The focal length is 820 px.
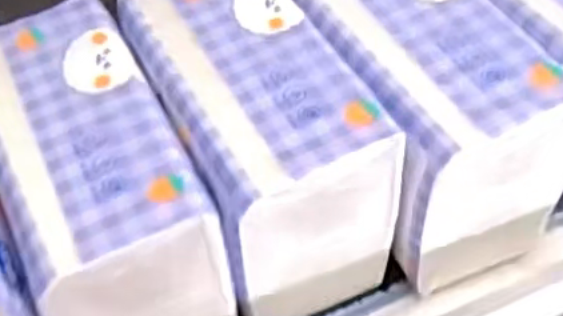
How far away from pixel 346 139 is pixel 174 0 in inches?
3.80

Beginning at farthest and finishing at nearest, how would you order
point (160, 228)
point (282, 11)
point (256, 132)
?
point (282, 11)
point (256, 132)
point (160, 228)

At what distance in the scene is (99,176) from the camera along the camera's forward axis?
25.7cm

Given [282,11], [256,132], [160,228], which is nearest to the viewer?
[160,228]

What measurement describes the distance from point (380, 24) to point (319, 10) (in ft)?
0.08

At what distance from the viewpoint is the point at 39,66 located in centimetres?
29.0

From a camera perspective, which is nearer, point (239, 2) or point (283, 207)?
point (283, 207)

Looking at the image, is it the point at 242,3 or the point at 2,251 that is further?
the point at 242,3

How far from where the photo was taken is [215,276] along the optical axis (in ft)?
0.89

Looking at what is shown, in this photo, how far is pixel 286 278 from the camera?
0.978 ft

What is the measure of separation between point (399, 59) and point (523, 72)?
1.65 inches

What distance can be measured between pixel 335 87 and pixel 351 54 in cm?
2.7

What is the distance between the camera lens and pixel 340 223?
28.5 cm

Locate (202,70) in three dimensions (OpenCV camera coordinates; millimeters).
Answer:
(-28, -32, 292)

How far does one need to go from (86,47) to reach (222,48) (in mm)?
49

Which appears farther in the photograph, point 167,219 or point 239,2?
point 239,2

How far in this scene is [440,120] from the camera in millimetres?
276

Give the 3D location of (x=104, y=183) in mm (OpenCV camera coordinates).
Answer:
(-56, 8, 255)

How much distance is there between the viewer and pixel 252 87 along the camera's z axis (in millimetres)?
283

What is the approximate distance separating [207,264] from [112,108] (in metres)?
0.06

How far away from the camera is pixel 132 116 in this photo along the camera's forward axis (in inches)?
10.62

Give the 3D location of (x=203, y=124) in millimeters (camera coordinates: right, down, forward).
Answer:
(-27, -11, 278)

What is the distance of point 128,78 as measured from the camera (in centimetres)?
28.4
